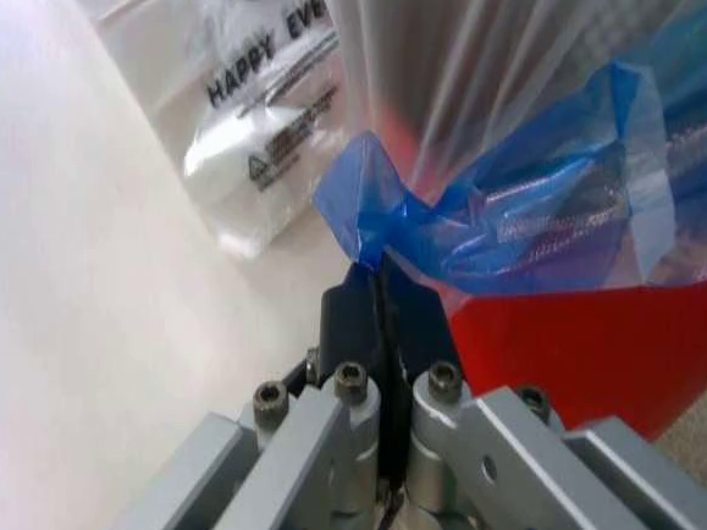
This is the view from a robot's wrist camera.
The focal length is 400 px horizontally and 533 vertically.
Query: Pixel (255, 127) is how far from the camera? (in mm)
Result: about 373 mm
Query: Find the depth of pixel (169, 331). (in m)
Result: about 0.421 m
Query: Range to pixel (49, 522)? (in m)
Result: about 0.418 m
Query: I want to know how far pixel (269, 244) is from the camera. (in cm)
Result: about 44.0 cm
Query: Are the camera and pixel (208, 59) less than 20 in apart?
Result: yes
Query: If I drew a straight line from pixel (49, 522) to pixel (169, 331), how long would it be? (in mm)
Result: about 209 mm
